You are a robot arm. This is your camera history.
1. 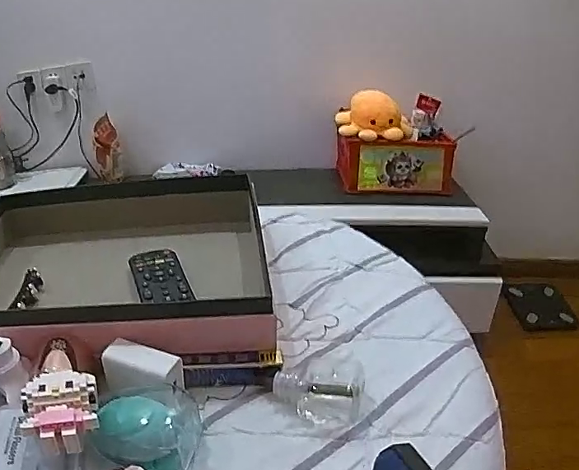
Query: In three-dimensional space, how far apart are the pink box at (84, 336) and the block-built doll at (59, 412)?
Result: Around 89 millimetres.
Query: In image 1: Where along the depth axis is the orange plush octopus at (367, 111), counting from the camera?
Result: Looks like 1359 millimetres.
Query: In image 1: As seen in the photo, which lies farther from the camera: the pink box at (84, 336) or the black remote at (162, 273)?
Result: The black remote, it's more distant.
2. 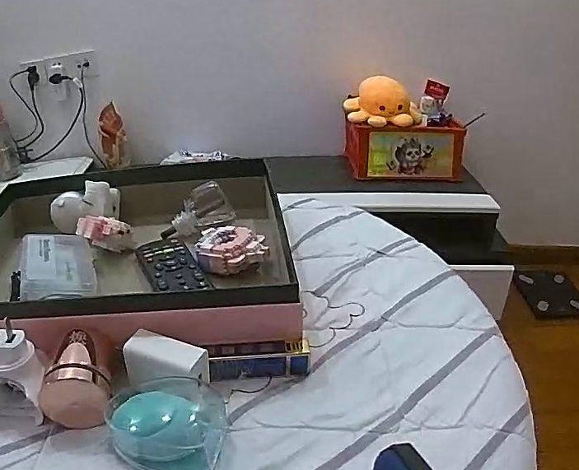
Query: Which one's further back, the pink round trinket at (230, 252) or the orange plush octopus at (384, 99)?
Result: I'd go with the orange plush octopus.
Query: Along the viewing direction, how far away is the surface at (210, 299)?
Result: Its depth is about 313 millimetres.
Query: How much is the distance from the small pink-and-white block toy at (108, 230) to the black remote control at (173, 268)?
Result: roughly 73 millimetres
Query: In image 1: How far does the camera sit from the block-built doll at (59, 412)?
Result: The camera is 239 millimetres from the block-built doll at (59, 412).
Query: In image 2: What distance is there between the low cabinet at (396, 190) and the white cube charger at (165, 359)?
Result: 1144 millimetres or so.
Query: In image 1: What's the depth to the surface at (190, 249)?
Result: About 498 millimetres.
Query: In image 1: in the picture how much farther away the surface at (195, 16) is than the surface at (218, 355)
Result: That's about 1050 millimetres.
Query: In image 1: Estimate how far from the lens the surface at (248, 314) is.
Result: 334 millimetres from the camera.
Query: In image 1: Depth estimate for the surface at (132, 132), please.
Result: Approximately 1526 millimetres.
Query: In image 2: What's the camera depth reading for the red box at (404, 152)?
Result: It's about 1389 millimetres away.
